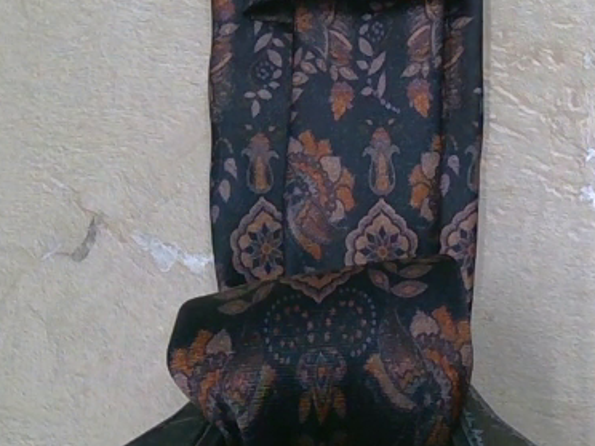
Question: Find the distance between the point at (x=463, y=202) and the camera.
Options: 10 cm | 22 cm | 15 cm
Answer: 15 cm

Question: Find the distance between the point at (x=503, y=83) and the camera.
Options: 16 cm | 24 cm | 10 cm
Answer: 16 cm

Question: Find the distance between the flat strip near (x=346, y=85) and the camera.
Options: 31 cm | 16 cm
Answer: 16 cm

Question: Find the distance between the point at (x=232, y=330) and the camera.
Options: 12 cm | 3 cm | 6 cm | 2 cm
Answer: 12 cm

